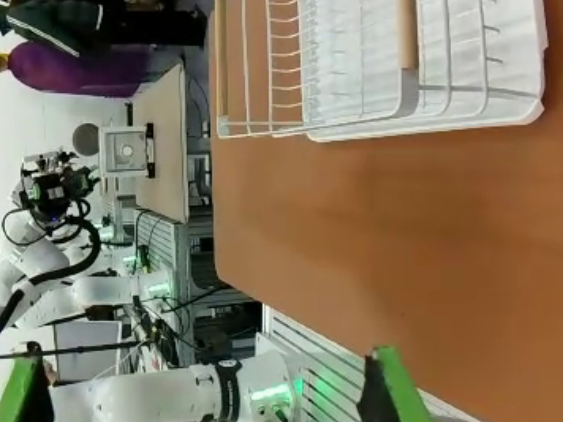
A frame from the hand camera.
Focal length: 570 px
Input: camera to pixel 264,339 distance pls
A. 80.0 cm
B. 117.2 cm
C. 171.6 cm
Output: B.
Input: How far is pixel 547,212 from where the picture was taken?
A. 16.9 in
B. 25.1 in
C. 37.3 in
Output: A.
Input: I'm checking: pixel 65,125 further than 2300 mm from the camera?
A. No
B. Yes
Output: B.
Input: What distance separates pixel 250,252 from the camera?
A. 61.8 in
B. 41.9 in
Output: B.
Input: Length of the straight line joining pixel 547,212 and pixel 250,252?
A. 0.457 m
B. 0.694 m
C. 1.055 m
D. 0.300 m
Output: B.
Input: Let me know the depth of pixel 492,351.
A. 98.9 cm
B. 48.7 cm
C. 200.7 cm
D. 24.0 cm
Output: B.
